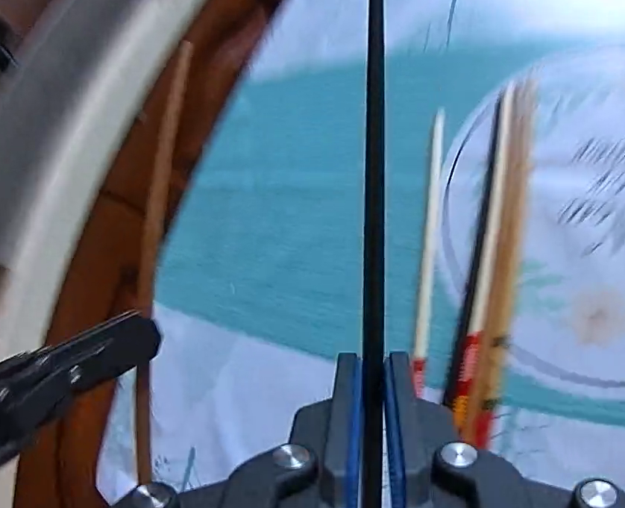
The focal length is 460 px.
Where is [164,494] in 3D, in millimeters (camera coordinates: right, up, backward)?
(-28, -43, -71)

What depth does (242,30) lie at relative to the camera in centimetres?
53.9

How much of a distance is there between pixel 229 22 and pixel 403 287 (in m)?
0.44

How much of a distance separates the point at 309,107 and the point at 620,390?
305 mm

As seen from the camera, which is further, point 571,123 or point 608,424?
point 571,123

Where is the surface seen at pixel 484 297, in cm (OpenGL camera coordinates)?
(8.7, -2.2, -22.1)

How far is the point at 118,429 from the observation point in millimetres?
363

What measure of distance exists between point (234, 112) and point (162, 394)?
267 mm

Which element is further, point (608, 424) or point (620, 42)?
point (620, 42)

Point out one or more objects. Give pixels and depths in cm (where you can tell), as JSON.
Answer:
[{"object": "black chopstick", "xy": [374, 196]}, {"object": "tablecloth", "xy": [280, 218], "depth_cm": 33.1}]

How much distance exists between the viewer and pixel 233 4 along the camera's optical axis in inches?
20.40

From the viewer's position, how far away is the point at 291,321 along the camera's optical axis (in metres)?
0.29

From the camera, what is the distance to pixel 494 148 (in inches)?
9.78

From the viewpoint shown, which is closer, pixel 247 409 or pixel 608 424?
pixel 608 424

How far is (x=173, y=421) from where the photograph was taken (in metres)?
0.32

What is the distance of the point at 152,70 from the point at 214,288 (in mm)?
263

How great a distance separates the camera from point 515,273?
215 mm

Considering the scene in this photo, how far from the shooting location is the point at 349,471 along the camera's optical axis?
3.13 inches
